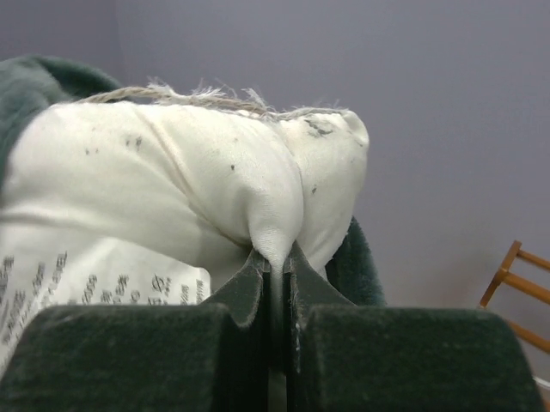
- Depth-wise, which is further back, the spot at x=175, y=40 or the white pillow seen at x=172, y=189?
= spot at x=175, y=40
- Between the white pillow seen at x=172, y=189 and the white label seen at x=77, y=274, what's the distance, in centimetres?
= 4.2
- What's the straight distance from the spot at x=352, y=79 over to the spot at x=468, y=142, in centimetres?
= 21.0
- does the white label seen at x=77, y=274 sit further than 30 cm away from the lens
(Y/N)
= N.
- How far is the spot at x=299, y=32 from me, looking through this camera, in centimetres?
= 53.9
